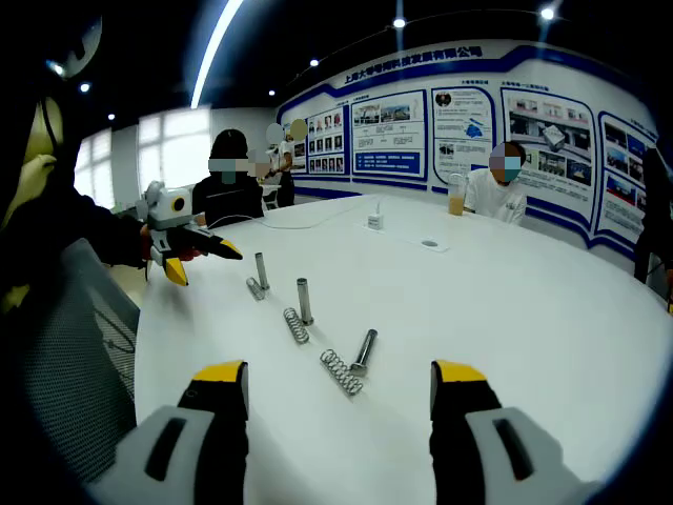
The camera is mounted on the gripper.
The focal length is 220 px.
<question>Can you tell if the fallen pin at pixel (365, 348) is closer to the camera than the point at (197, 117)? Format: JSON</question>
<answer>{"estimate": true}</answer>
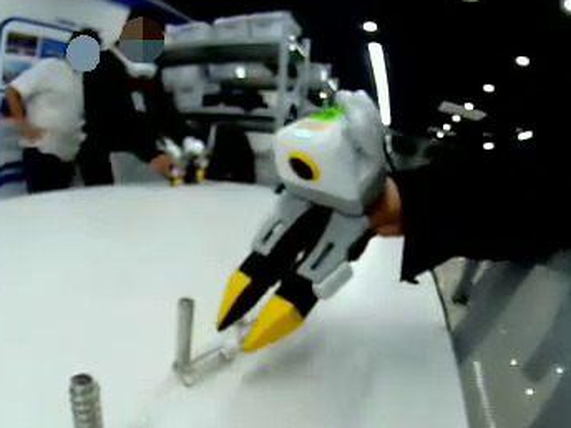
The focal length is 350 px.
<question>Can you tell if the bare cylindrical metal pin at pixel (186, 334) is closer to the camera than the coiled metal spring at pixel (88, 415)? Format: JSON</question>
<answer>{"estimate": false}</answer>
